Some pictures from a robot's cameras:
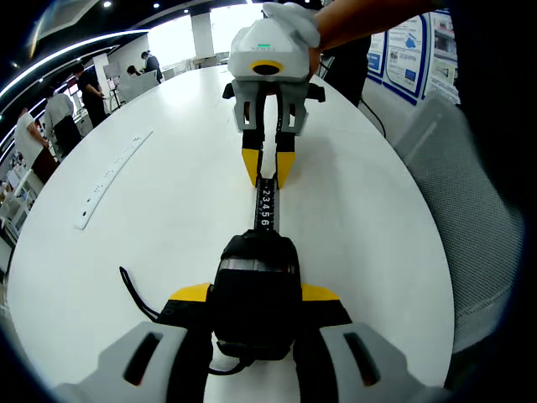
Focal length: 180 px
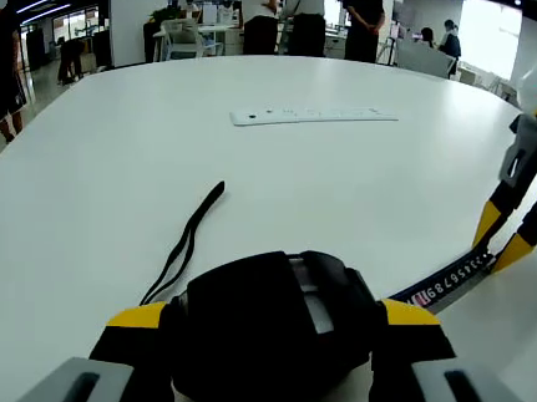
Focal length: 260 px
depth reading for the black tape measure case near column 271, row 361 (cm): 7.2
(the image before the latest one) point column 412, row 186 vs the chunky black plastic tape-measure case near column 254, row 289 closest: chunky black plastic tape-measure case near column 254, row 289
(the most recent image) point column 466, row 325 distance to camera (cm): 13.3
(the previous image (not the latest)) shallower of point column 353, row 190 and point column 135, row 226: point column 135, row 226
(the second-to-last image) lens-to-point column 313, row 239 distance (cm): 17.3
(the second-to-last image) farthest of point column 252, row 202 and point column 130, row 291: point column 252, row 202
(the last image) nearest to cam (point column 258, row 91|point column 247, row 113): point column 247, row 113
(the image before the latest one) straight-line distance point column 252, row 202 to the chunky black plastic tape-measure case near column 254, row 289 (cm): 14.0
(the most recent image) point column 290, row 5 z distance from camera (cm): 220.9
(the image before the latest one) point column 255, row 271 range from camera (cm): 7.5
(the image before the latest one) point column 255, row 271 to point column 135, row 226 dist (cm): 19.3
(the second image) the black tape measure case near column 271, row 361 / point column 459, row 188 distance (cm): 30.9
